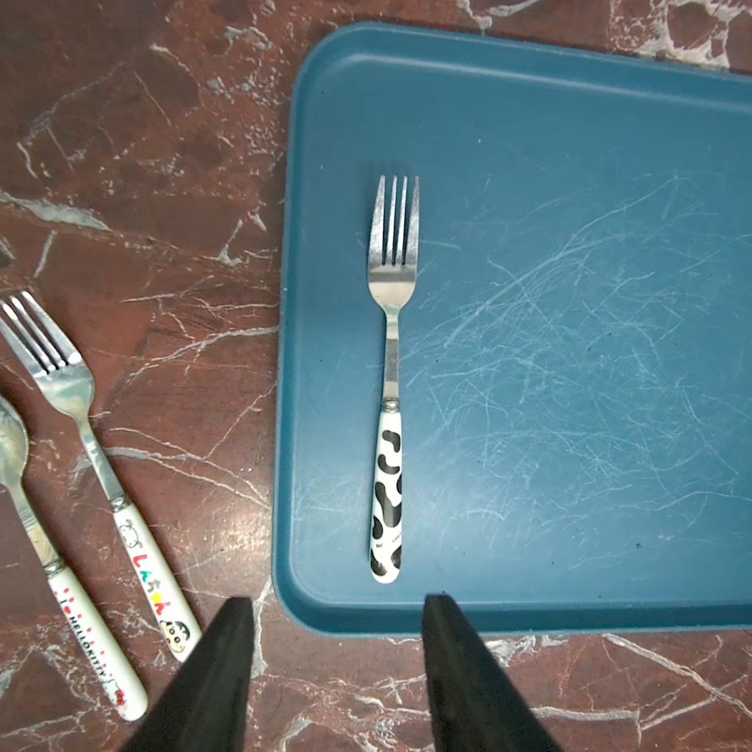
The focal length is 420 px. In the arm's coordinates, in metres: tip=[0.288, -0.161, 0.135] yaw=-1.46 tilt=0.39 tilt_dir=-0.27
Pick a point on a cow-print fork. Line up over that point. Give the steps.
Cow-print fork: at (391, 391)
Spot straight below the gripper: (302, 455)
Error right in the image ≈ 0.043 m
Error up in the image ≈ 0.031 m
Image right, in the arm's axes = (cos(yaw), sin(yaw)) = (cos(-1.46), sin(-1.46)) = (0.111, -0.994)
Image up, in the arm's axes = (-sin(yaw), cos(yaw)) = (0.994, 0.111)
Move = error right × image right + error up × image up = 0.043 × (0.111, -0.994) + 0.031 × (0.994, 0.111) = (0.036, -0.039) m
Target = tip + move = (0.288, -0.161) + (0.036, -0.039) = (0.324, -0.200) m
Distance to move = √(0.036² + (-0.039)²) = 0.053 m
Lined up already (within 0.02 m)? 0.053 ≥ 0.02, so no
